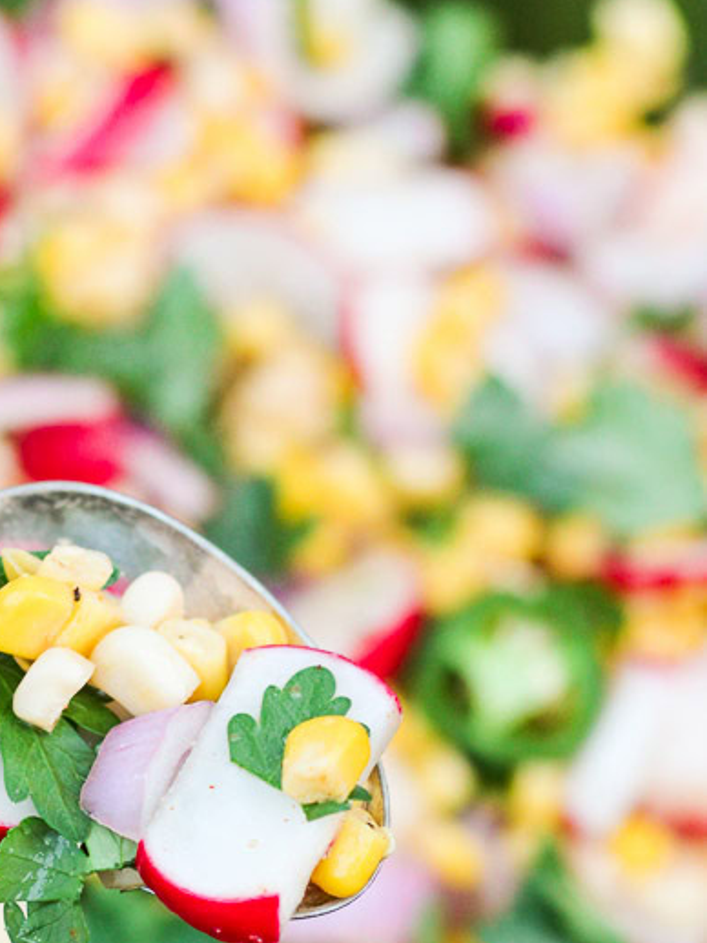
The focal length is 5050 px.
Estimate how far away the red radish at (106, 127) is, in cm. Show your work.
Edge pixels: (172, 60), (70, 177)
Physical span: about 2.5 cm
Apparent span = sqrt((172 - 70)^2 + (177 - 60)^2) = 155 px
Distance = focal length * physical span / apparent span = 5050 * 2.5 / 155 = 81.5 cm
